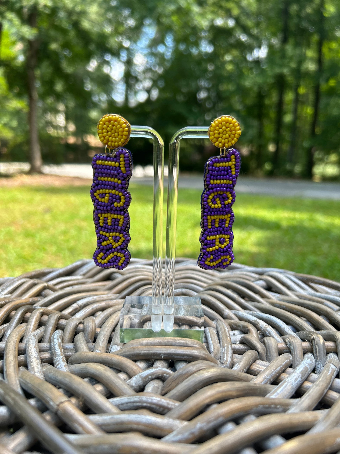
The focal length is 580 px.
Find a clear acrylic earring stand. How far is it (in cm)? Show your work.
Position in the image: (148, 303)
Edge pixels: (141, 336), (157, 133)
Span in pixels = sqrt((157 - 141)^2 + (336 - 133)^2) = 204 px
Actual span ≈ 11.0 cm
Distance = focal length * actual span / span in pixels = 580 * 11.0 / 204 = 31.3 cm
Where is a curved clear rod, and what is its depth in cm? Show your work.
Position in the image: (174, 215)
Edge pixels: (165, 329), (183, 128)
Span in pixels = sqrt((183 - 165)^2 + (329 - 128)^2) = 202 px
Actual span ≈ 10.9 cm
Distance = focal length * actual span / span in pixels = 580 * 10.9 / 202 = 31.3 cm
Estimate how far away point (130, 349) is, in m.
0.27
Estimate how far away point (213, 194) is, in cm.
30.5
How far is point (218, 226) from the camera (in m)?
0.31
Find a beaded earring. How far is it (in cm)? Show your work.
Position in the image: (111, 194)
Edge pixels: (111, 267), (113, 113)
Span in pixels = sqrt((113 - 111)^2 + (267 - 113)^2) = 154 px
Actual span ≈ 8.0 cm
Distance = focal length * actual span / span in pixels = 580 * 8.0 / 154 = 30.1 cm
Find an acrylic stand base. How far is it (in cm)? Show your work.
Position in the image: (143, 319)
Edge pixels: (119, 320), (203, 318)
Span in pixels = sqrt((203 - 119)^2 + (320 - 318)^2) = 84 px
Actual span ≈ 4.5 cm
Distance = focal length * actual span / span in pixels = 580 * 4.5 / 84 = 31.1 cm
